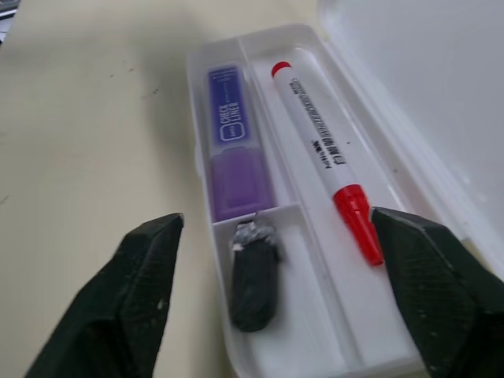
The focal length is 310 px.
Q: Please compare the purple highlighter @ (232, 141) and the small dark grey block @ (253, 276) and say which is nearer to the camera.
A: The small dark grey block is closer to the camera.
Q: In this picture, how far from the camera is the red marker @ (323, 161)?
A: Its depth is about 15.1 cm.
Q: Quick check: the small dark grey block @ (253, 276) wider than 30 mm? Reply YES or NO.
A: NO.
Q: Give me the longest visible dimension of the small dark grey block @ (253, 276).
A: It comes to about 4.2 cm.
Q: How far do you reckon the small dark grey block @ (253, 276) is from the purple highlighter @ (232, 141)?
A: Just about 7.0 cm.
